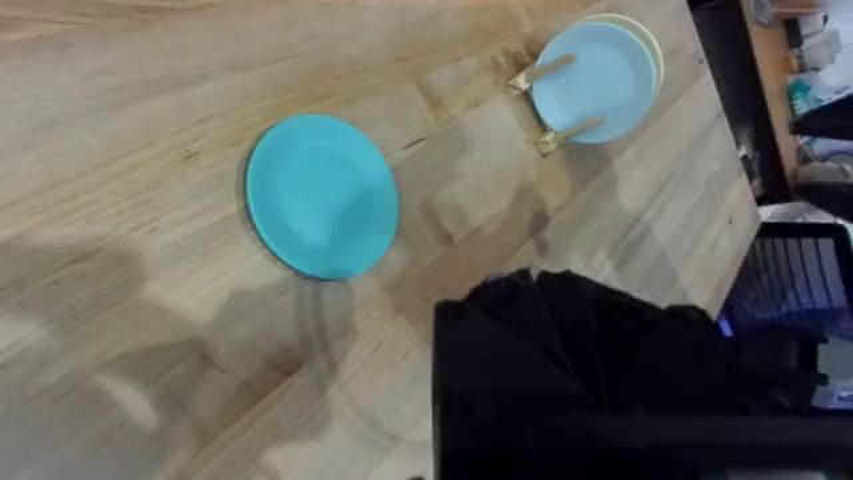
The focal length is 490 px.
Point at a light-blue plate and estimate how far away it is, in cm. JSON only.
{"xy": [321, 187], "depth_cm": 33.6}
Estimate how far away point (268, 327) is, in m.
0.302
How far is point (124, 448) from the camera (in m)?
0.246
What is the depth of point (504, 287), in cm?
17.7
